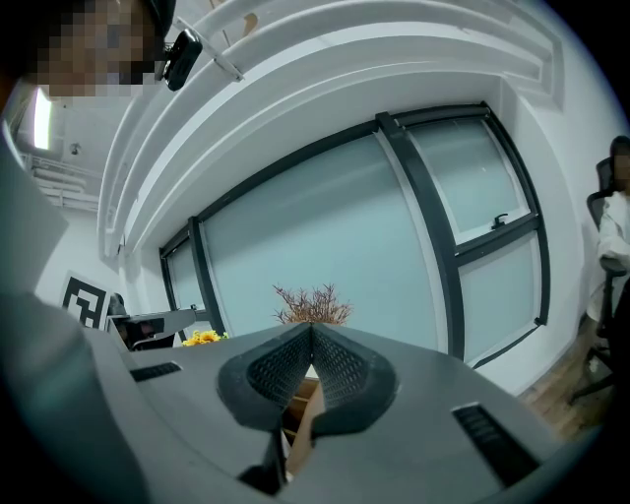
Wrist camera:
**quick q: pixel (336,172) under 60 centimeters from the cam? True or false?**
false

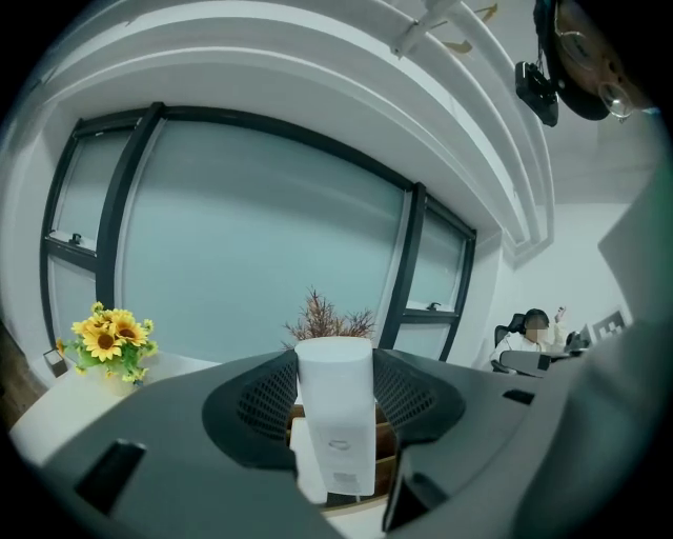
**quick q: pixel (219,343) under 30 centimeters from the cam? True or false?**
false

